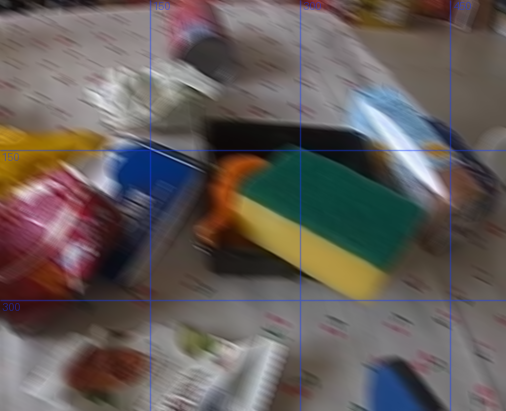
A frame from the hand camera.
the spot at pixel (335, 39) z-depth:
52.1 cm.
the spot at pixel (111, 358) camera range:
21.7 cm.
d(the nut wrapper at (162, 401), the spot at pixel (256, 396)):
4.4 cm.
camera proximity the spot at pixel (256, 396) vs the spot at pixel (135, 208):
The spot at pixel (256, 396).
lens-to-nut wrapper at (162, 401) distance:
20.8 cm.
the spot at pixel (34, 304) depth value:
20.6 cm.
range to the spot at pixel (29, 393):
18.6 cm.
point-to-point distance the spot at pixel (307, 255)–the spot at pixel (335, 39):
36.6 cm.
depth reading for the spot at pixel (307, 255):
23.1 cm.
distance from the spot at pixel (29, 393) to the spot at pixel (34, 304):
4.3 cm.
